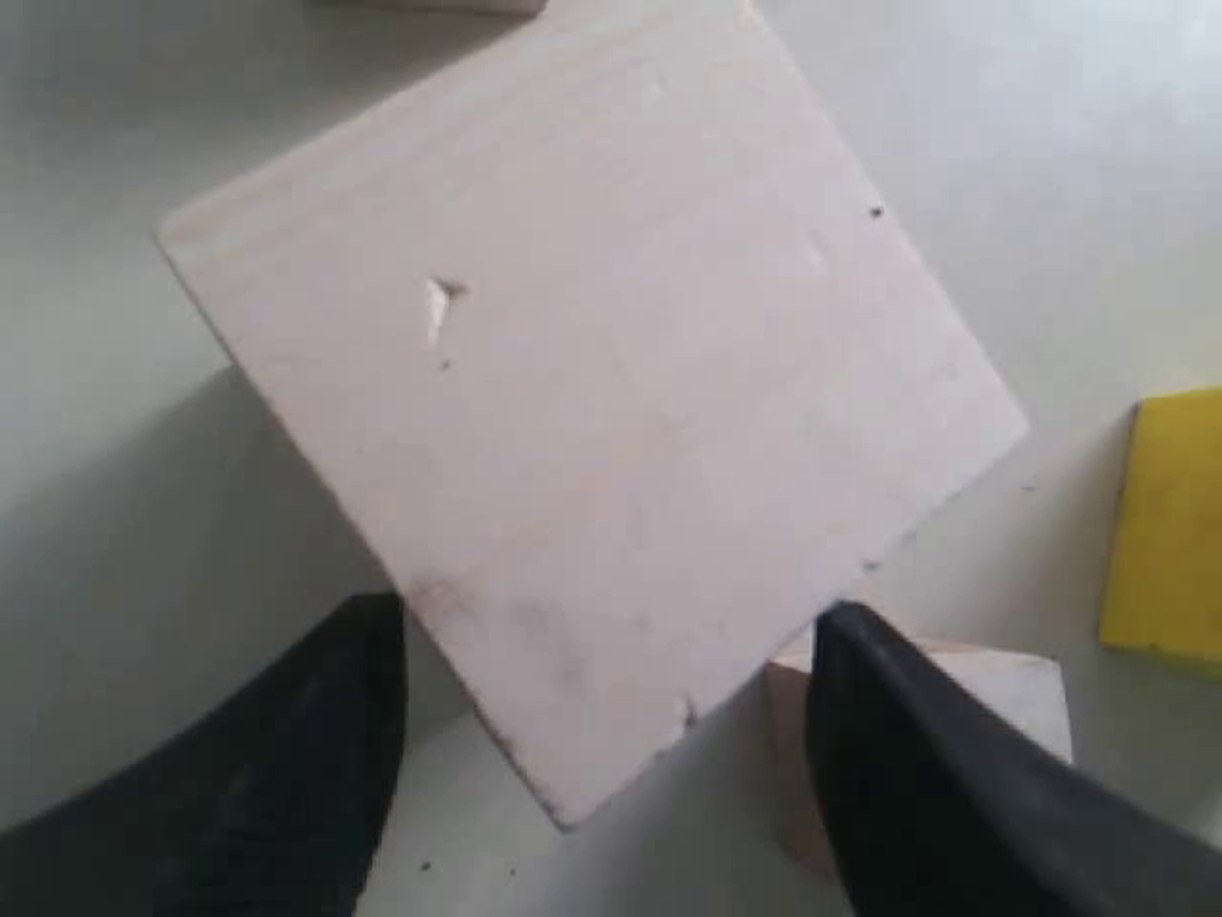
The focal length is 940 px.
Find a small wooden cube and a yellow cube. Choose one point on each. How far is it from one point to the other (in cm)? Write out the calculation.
Small wooden cube: pixel (1020, 686), depth ≈ 17.0 cm
Yellow cube: pixel (1165, 583), depth ≈ 20.8 cm
Offset across the image ≈ 5.0 cm
Depth offset = 20.8 - 17.0 = 3.8 cm
Distance = sqrt(offset across the image^2 + depth offset^2) = sqrt(5.0^2 + 3.8^2) = 6.3 cm
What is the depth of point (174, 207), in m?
0.180
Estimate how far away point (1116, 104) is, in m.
0.247
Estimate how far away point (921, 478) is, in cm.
12.3
